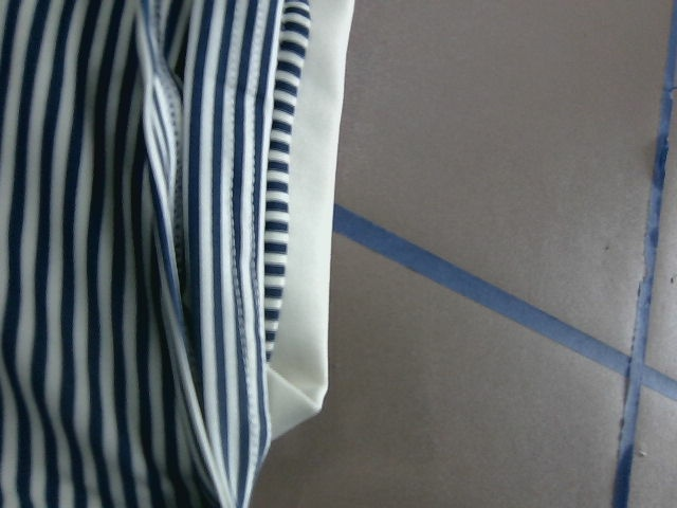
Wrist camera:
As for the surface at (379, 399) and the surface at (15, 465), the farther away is the surface at (379, 399).
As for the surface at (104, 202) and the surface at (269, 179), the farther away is the surface at (269, 179).
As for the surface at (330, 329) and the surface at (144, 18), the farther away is the surface at (330, 329).
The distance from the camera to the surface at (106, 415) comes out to 12 centimetres.
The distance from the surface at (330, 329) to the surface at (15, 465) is 9 centimetres.
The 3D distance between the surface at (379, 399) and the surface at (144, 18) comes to 14 centimetres.
